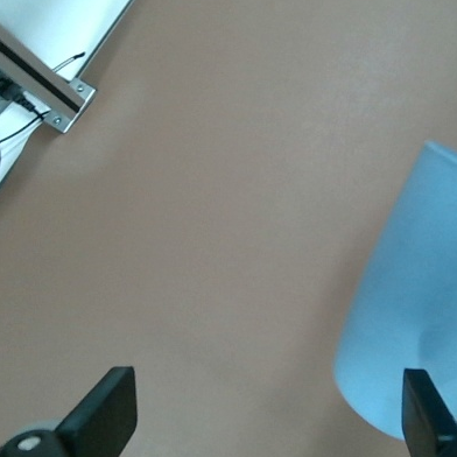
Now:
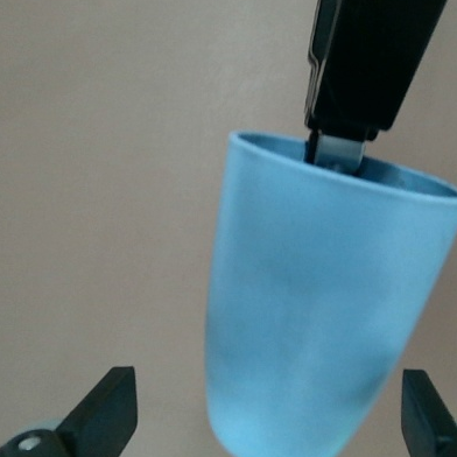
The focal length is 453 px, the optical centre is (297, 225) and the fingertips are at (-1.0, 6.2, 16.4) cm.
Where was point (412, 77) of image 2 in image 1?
out of view
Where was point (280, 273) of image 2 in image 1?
[445, 265]
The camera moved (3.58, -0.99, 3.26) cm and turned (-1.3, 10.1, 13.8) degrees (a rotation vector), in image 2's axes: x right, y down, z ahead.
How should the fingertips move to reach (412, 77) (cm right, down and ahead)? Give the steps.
In image 1: out of view, so can't triangulate
Depth by eye ~ 16.4 cm
Right of the camera = (x - centre x) * depth / focal length = (412 - 297) * 16.4 / 453 = 4.2 cm
Down from the camera = (y - centre y) * depth / focal length = (77 - 225) * 16.4 / 453 = -5.4 cm
Offset = (right, down, depth) - fingertips = (4.2, -5.4, 16.4) - (-1.0, 6.2, 16.4) = (5.2, -11.6, 0.0) cm
If I closed now, would that point be between the fingertips? no
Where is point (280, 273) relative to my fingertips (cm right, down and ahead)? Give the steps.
In image 1: (445, 265)
Lens distortion: small
With the camera's turn undone = (445, 265) rotated by (1.3, -10.1, -13.8) degrees = (365, 228)
Parallax in x = 365 - 280 = 85 px
Pixels from centre = 365 - 297 = 68 px
Depth = (focal length * move right - pixels from centre * move ahead) / parallax = (453 * 3.58 - 68 * 3.26) / 85 = (1621.74 - 221.68) / 85 = 1400.06 / 85 = 16.5 cm
Right of the camera = (x - centre x) * depth / focal length = (280 - 297) * 16.5 / 453 = -0.6 cm
Down from the camera = (y - centre y) * depth / focal length = (273 - 225) * 16.5 / 453 = 1.7 cm
Offset = (right, down, depth) - fingertips = (-0.6, 1.7, 16.5) - (-1.0, 6.2, 16.4) = (0.4, -4.5, 0.1) cm
If I closed now, would that point be between the fingertips? no
